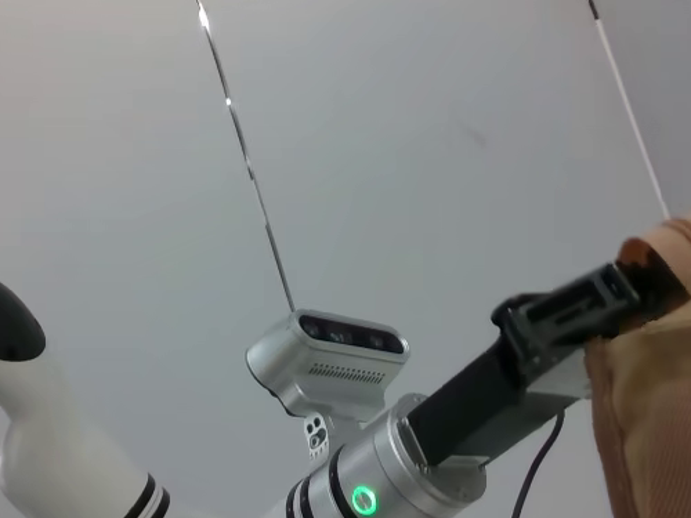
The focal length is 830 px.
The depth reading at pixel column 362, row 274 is 81.4 centimeters.
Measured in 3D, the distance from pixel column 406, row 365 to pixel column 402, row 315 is 4.8 centimeters.
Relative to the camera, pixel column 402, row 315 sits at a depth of 81.4 centimeters.
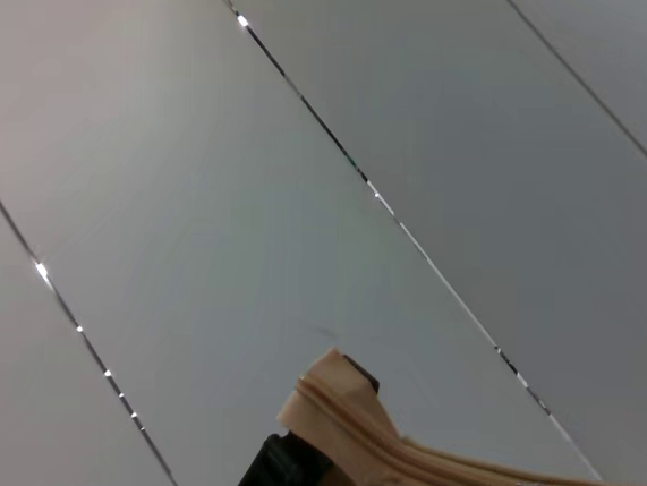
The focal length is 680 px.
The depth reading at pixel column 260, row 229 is 86.1 centimeters.
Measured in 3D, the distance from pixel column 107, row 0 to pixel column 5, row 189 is 30.4 centimeters.
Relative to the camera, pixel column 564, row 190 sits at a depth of 60.1 centimeters.
